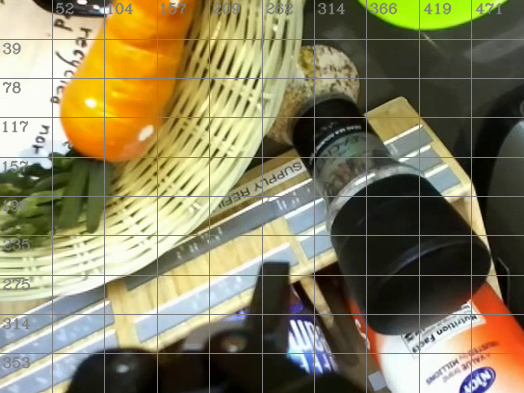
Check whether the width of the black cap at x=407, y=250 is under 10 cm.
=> yep
